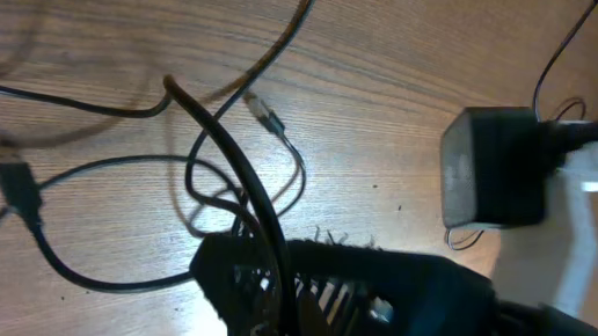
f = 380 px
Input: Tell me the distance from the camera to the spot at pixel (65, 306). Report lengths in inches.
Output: 9.5
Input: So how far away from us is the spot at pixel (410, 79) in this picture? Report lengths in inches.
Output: 13.0
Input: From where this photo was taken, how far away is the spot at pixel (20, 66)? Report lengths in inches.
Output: 6.8
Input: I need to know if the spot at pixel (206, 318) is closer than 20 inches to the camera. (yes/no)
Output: yes
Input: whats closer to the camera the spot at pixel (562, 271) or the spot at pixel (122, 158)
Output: spot at pixel (562, 271)
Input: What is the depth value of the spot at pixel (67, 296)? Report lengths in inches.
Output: 9.4
